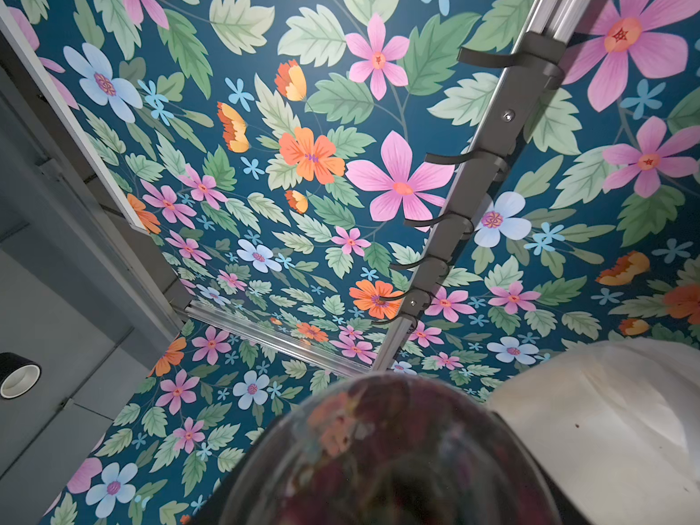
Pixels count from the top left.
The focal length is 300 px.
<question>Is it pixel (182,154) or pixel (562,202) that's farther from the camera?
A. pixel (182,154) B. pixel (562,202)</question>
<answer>A.</answer>
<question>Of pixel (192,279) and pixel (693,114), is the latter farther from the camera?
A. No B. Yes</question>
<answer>A.</answer>
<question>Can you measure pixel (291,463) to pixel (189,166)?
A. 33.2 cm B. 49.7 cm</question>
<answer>B.</answer>
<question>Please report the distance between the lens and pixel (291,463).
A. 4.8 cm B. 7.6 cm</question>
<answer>B.</answer>
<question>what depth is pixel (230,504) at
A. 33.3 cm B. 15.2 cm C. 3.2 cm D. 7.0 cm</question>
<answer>D.</answer>
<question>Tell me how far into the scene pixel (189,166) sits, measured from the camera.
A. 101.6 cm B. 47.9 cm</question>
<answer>B.</answer>
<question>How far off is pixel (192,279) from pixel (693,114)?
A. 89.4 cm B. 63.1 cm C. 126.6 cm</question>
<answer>A.</answer>
